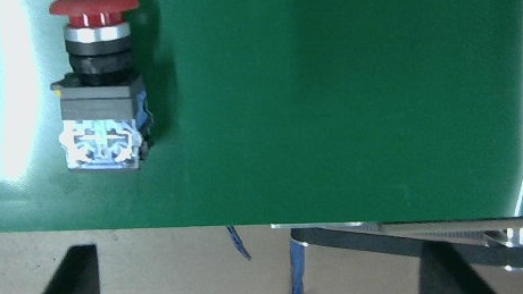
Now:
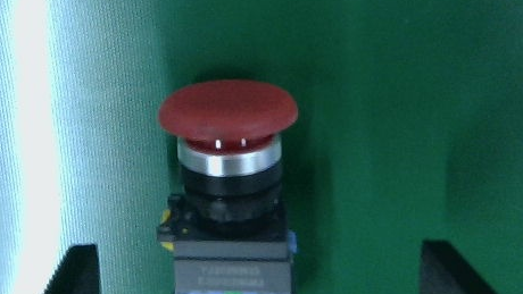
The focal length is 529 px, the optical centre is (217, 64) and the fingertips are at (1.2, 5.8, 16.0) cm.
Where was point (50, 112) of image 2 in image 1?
[15, 14]
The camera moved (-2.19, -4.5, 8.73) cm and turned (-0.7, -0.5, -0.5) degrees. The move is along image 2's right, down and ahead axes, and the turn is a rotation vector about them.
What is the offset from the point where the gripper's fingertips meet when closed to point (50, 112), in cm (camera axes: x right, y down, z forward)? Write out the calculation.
Match in image 1: (15, 14)
Lens distortion: small
With the camera's turn undone = (15, 14) rotated by (0.7, 0.5, 0.5) degrees = (20, 6)
Disparity in y = 6 - 112 = -106 px
Pixels from centre = 6 - 64 = -58 px
Depth = (focal length × move down - pixels from centre × move ahead) / disparity = (529 × (-4.5) - (-58) × 8.73) / (-106) = (-2380.5 - (-506.34)) / (-106) = -1874.16 / (-106) = 17.7 cm
Right of the camera = (x - centre x) × depth / focal length = (50 - 217) × 17.7 / 529 = -5.6 cm
Down from the camera = (y - centre y) × depth / focal length = (112 - 64) × 17.7 / 529 = 1.6 cm
From the fingertips = (right, down, depth) - fingertips = (-5.6, 1.6, 17.7) - (1.2, 5.8, 16.0) = (-6.8, -4.2, 1.7) cm
Would closing now pinch that exact spot? no
